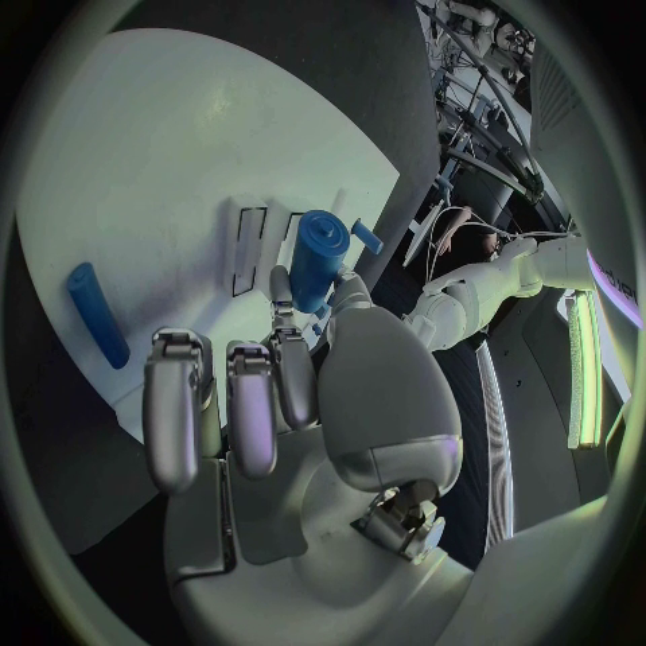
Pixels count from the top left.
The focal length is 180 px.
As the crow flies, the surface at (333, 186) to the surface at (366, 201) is 89 mm.
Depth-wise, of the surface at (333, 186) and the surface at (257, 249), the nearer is the surface at (257, 249).
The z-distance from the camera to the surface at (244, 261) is 113 mm.
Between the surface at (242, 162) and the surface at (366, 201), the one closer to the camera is the surface at (242, 162).
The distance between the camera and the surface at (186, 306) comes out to 106 mm.
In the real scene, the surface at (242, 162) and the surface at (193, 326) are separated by 100 mm, point to point.
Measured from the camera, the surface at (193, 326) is 120 mm away.
